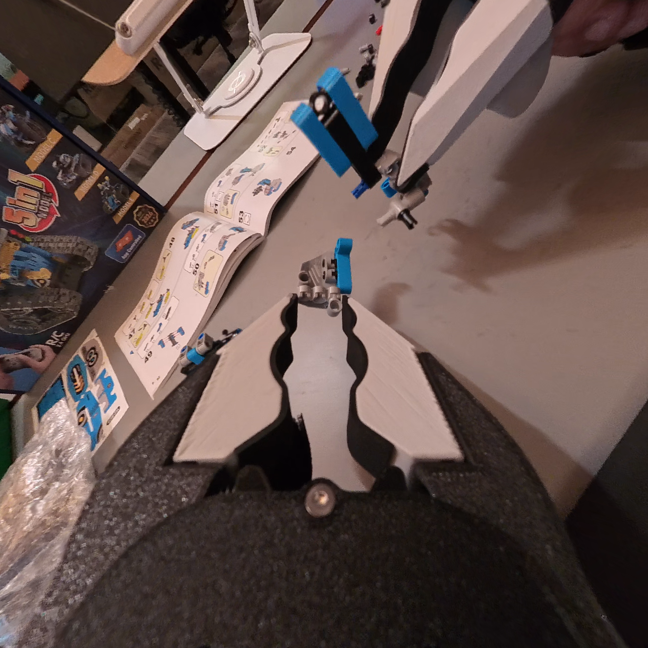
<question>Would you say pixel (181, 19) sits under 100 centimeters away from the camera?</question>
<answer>No.</answer>
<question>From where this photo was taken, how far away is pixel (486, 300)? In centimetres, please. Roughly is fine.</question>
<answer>15 centimeters.</answer>
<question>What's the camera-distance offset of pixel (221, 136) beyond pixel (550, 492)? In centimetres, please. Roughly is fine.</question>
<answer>29 centimeters.</answer>
